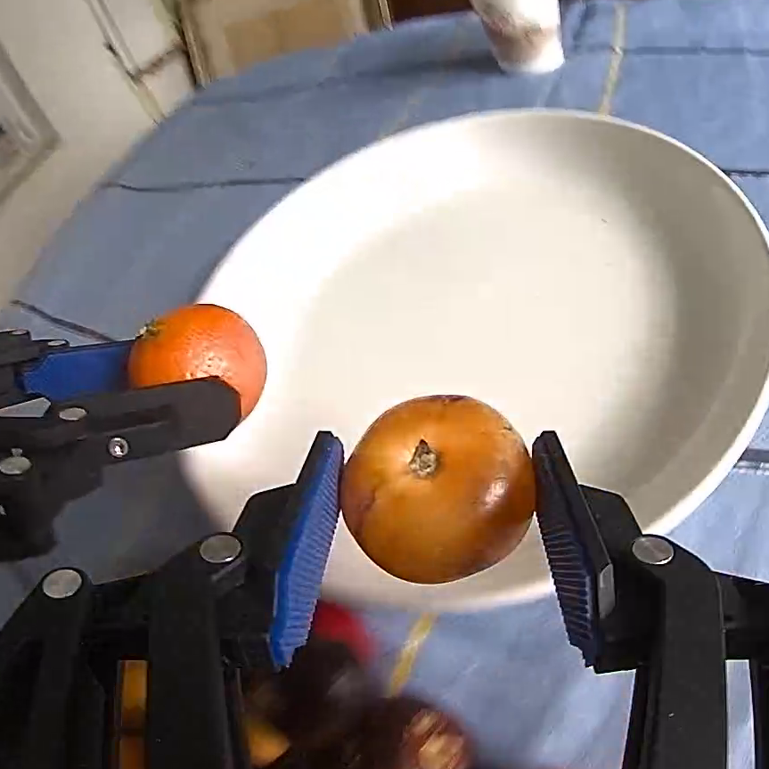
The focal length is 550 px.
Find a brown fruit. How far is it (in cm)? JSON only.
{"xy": [437, 486], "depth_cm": 11.0}
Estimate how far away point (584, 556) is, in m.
0.08
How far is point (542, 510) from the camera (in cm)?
10.9
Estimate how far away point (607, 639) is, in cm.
6.5
